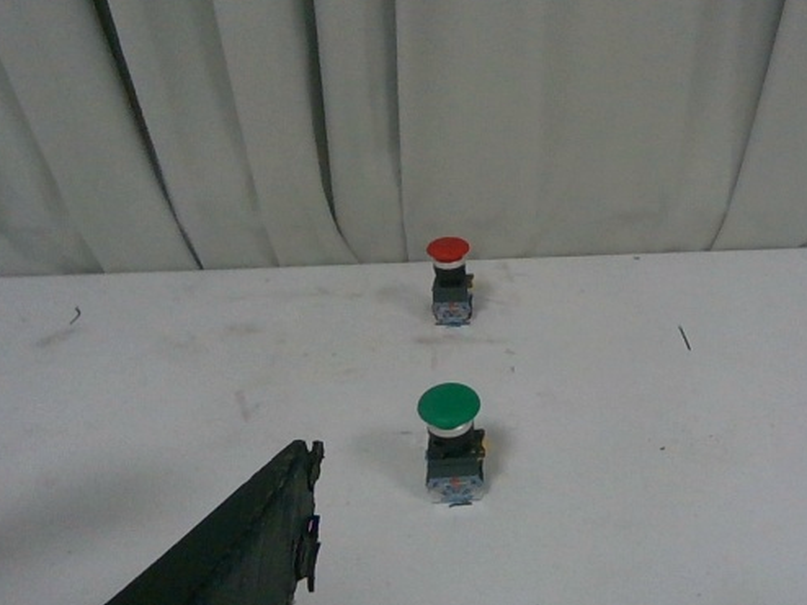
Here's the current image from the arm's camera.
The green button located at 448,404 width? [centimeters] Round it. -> 4 cm
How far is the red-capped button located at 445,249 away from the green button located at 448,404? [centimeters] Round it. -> 21 cm
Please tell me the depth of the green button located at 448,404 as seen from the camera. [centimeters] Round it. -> 40 cm
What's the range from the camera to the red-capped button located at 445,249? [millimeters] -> 581 mm
